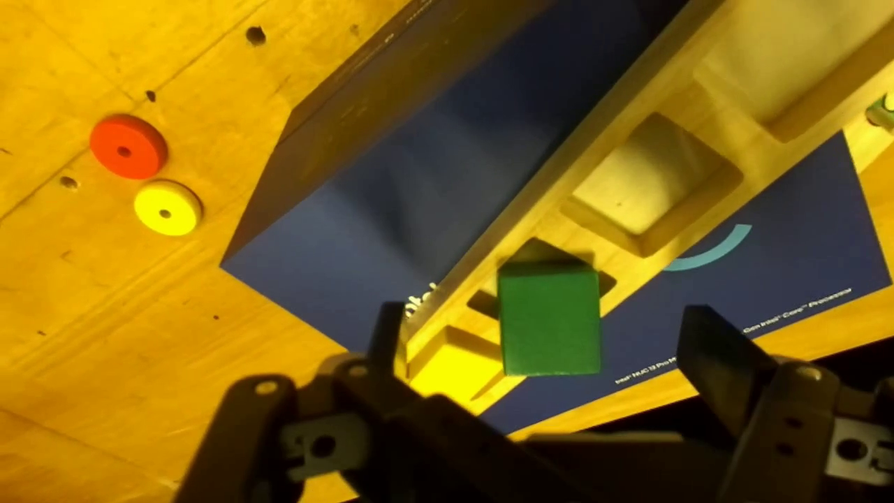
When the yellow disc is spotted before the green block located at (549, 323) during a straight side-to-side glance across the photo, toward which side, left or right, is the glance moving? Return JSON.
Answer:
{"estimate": "right"}
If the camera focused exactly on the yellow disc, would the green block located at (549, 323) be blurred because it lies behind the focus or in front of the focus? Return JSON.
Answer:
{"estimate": "in front of the focus"}
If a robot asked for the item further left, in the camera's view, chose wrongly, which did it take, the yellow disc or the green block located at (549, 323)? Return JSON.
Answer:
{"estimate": "the green block"}
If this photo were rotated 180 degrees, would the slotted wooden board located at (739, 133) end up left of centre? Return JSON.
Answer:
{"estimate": "yes"}
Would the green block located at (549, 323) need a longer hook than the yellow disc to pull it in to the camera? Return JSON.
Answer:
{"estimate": "no"}
